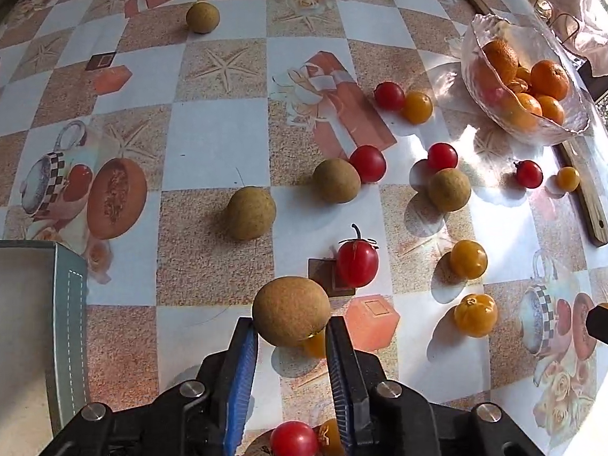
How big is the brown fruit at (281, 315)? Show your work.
Real size ≈ 2.7 cm
Edge pixels: (259, 333), (319, 285)
Size in pixels = √((319 − 259)² + (333 − 285)²) = 77 px
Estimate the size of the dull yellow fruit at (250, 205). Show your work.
Real size ≈ 2.6 cm
Edge pixels: (250, 186), (250, 239)
Size in pixels = 239 − 186 = 53 px
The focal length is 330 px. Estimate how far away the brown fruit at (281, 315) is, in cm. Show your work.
Depth = focal length × real size / size in pixels = 330 × 2.7 / 77 = 11.6 cm
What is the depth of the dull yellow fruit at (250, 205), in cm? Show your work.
Depth = focal length × real size / size in pixels = 330 × 2.6 / 53 = 16.2 cm
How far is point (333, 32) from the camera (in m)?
0.227
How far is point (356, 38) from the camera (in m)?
0.228
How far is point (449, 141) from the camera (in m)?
0.205
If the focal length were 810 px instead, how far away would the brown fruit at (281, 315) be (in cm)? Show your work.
Depth = focal length × real size / size in pixels = 810 × 2.7 / 77 = 28.4 cm
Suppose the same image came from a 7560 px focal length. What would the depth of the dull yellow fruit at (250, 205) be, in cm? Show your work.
Depth = focal length × real size / size in pixels = 7560 × 2.6 / 53 = 370.9 cm
